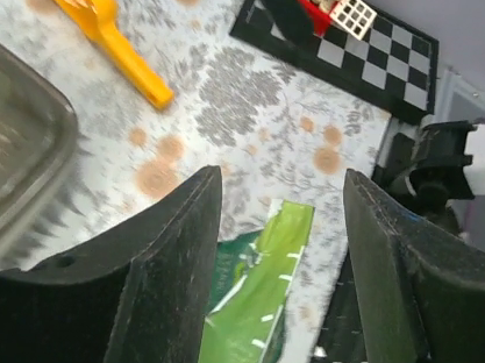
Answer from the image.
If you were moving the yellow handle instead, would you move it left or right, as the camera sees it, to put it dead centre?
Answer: Right.
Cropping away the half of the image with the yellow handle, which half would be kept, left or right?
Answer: Right.
